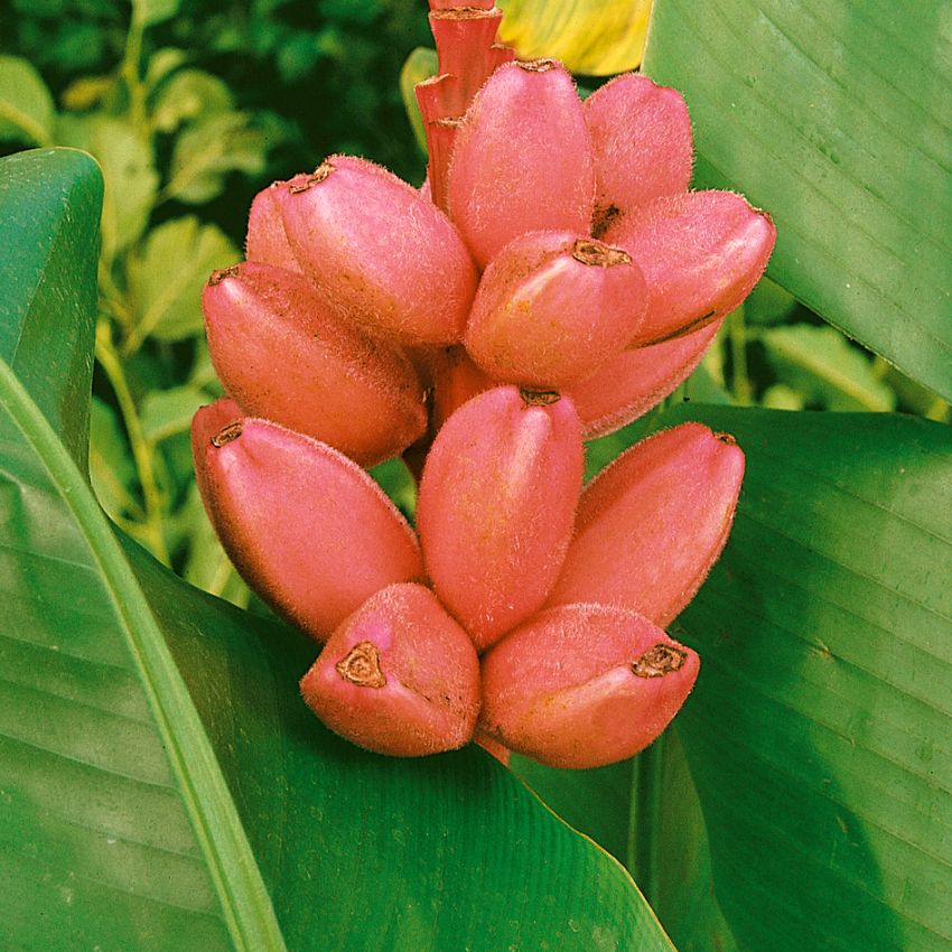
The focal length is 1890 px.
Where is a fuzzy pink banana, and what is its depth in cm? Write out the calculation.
Location: (500, 505)
Edge pixels: (477, 649), (522, 391)
Size in pixels = √((522 − 477)² + (649 − 391)²) = 262 px
Physical size ≈ 6.8 cm
Distance from the camera = focal length × physical size ÷ size in pixels = 1890 × 6.8 ÷ 262 = 49.1 cm
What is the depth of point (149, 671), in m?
0.482
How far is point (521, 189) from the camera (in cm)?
49.6
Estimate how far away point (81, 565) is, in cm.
49.1
